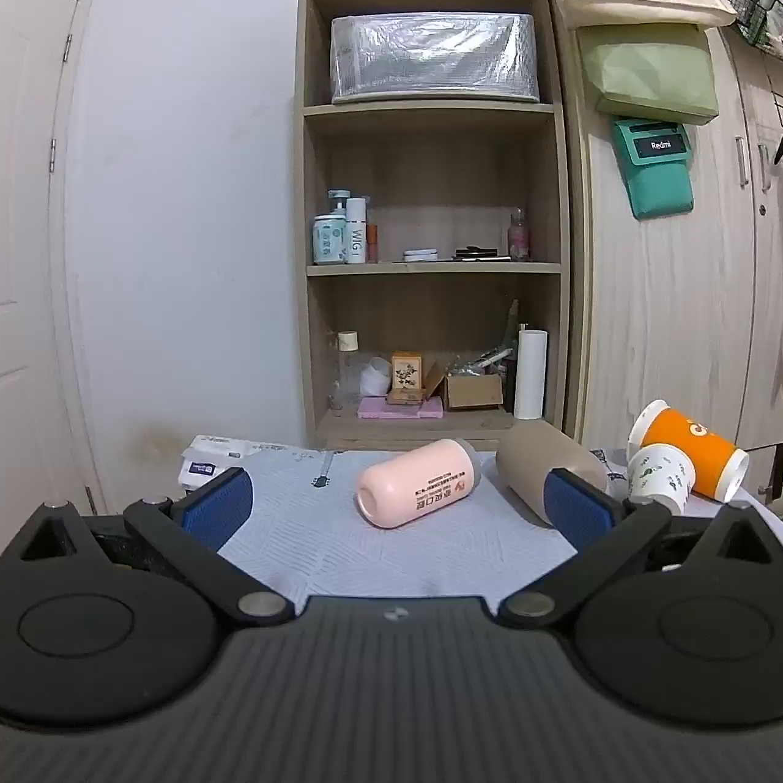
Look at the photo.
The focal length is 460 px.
Moving the orange paper cup at (x=718, y=461) and the wardrobe at (x=684, y=306) only sideways so that one eclipses the other as seen from the camera, which gets eclipsed, the wardrobe at (x=684, y=306) or the orange paper cup at (x=718, y=461)? the wardrobe
Is the orange paper cup at (x=718, y=461) neither right of the centre nor in the exact middle of the photo? no
Would shifting the orange paper cup at (x=718, y=461) a little to the right in the picture bring it closer to the pink bottle at (x=402, y=489) there? no
If I pad the canvas so the wardrobe at (x=684, y=306) ends up centred, which side needs no padding, left or right? left
Suppose the lens faces north horizontally: is the wardrobe at (x=684, y=306) more to the west or east of the image centre? east
Would `dist(the wardrobe at (x=684, y=306)) < dist(the orange paper cup at (x=718, y=461))` evaluate to true, with dist measured from the camera? no
